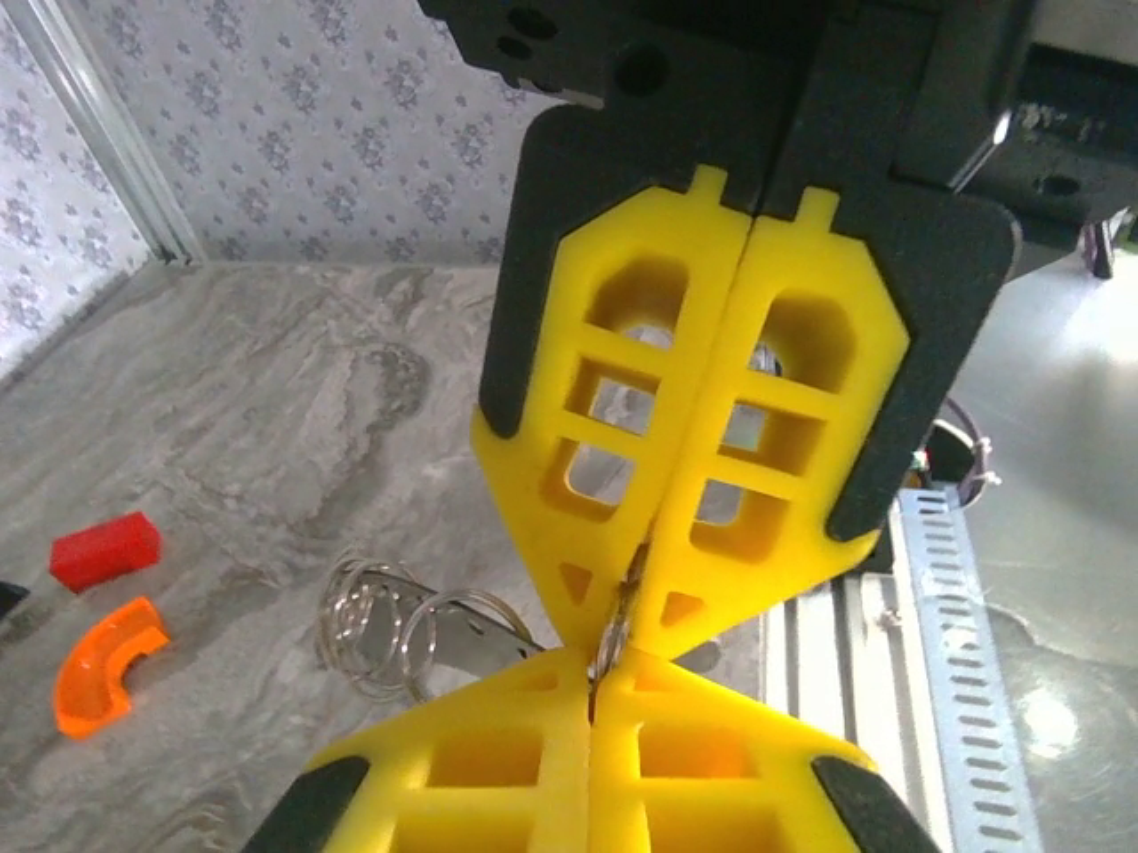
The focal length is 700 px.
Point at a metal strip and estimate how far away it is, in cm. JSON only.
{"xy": [985, 781], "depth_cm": 35.2}
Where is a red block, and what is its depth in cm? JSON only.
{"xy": [120, 546], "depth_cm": 48.4}
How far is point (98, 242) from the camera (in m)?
0.796
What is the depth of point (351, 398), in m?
0.609
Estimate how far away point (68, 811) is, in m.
0.385
